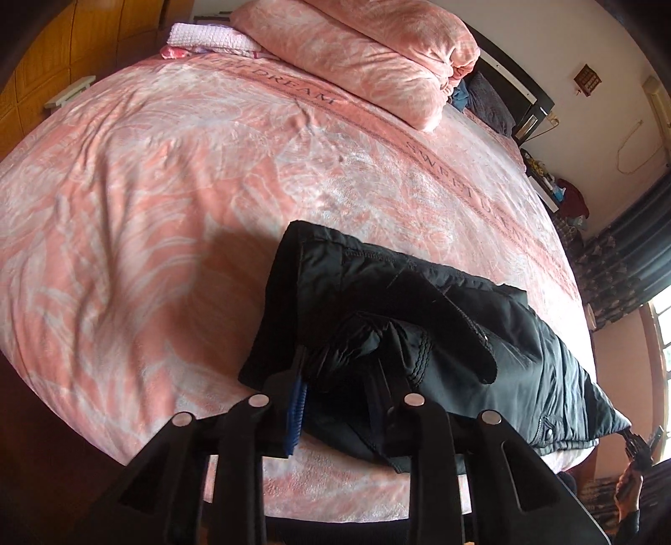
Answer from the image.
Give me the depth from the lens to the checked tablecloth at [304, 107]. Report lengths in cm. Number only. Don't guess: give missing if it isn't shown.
missing
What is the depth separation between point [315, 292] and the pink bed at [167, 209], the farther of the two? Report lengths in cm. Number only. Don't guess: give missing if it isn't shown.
3.5
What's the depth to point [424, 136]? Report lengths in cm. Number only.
55.8
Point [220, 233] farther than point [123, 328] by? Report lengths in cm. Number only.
7.1
